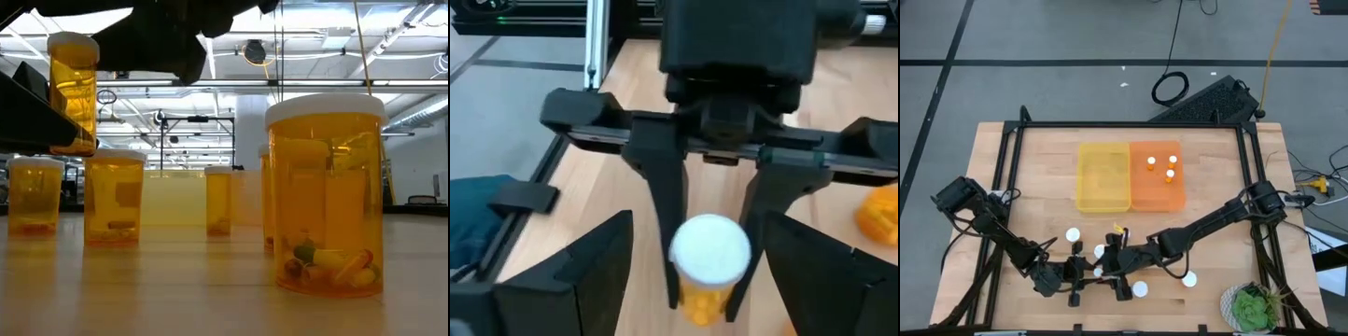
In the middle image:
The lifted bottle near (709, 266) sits 1.8 cm from the gripper's fingertips.
